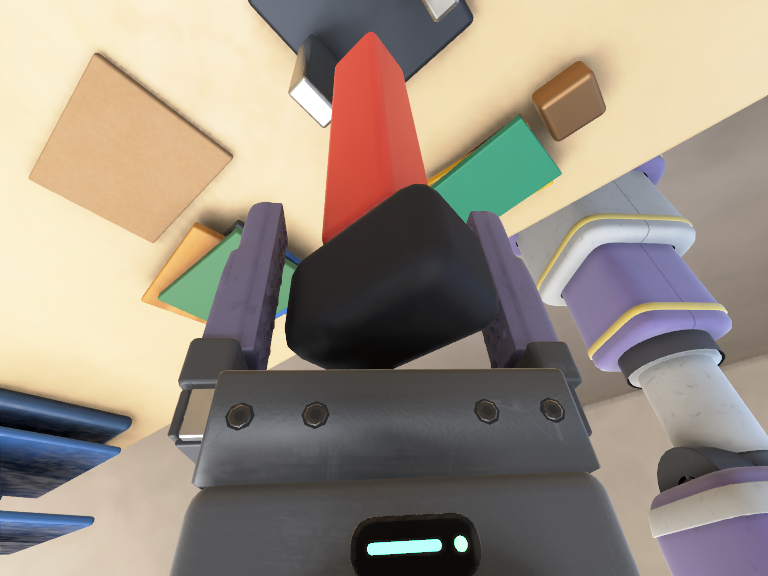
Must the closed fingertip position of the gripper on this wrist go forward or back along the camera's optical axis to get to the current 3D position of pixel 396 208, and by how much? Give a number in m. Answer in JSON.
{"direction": "back", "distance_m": 0.039}

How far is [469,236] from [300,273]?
1.94 inches

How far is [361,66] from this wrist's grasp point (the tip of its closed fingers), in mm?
95

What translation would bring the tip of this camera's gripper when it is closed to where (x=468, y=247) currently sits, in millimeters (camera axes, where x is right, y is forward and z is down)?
(23, -38, 12)

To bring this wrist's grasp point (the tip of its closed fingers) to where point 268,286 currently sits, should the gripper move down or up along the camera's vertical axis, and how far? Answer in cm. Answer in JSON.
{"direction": "down", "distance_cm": 2.2}

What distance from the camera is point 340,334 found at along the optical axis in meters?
0.091

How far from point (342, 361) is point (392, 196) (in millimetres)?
47

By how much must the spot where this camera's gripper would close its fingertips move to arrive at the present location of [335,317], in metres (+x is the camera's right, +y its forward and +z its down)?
(-0.009, -0.039, 0.029)

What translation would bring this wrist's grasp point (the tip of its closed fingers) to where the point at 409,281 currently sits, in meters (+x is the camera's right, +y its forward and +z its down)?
(0.008, -0.050, 0.021)

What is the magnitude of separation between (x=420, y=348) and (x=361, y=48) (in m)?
0.168

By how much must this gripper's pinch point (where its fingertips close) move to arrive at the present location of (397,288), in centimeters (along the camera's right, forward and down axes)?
(0.5, -4.8, 2.2)

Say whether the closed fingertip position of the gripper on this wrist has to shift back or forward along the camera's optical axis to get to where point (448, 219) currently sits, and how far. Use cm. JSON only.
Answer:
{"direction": "back", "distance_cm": 4.1}

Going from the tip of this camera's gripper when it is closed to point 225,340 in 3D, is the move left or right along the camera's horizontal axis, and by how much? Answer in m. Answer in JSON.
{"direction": "left", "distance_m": 0.033}

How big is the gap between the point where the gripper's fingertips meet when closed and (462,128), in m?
0.301

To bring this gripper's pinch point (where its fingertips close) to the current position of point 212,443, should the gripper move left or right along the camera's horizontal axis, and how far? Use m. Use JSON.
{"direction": "left", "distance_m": 0.026}

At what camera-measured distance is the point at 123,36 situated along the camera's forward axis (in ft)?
0.987

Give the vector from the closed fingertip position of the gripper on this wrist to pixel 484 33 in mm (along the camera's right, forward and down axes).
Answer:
(89, 186, -198)

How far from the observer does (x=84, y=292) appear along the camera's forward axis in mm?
540

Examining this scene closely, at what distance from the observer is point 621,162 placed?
42.2 centimetres

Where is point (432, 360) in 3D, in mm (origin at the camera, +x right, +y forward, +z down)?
(302, 2264, 451)
